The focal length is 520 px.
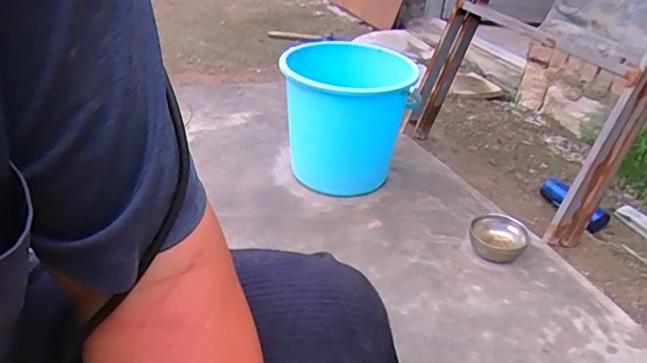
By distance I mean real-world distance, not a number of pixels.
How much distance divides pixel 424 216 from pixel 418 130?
0.637 m

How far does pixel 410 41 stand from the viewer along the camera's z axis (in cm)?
268.7

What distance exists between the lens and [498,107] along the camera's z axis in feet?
6.774

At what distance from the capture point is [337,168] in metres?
1.350

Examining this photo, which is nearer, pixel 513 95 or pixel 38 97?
pixel 38 97

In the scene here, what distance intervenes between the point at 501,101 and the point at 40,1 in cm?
205.8

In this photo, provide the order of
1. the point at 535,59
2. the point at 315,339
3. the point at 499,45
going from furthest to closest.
the point at 499,45
the point at 535,59
the point at 315,339

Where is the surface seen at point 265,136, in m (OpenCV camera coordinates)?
(-0.185, -0.143, 1.671)

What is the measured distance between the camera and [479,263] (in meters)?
1.155

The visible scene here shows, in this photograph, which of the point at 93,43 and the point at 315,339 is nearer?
the point at 93,43

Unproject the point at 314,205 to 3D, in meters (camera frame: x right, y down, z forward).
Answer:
(-0.023, 0.063, 1.368)

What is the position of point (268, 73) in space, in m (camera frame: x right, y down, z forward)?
(-0.240, -0.475, 2.286)

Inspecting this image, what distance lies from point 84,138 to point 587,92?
1.647 m

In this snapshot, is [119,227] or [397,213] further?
[397,213]

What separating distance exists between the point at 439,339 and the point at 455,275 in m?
0.181

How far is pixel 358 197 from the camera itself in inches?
53.63

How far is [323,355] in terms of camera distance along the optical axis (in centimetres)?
33.3

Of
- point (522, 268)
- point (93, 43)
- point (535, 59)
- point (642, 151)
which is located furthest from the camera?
point (535, 59)

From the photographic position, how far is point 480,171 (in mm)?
1493

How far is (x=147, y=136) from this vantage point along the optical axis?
239mm

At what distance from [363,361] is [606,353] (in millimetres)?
772

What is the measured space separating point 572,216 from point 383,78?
573 millimetres

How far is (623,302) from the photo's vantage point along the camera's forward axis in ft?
3.410
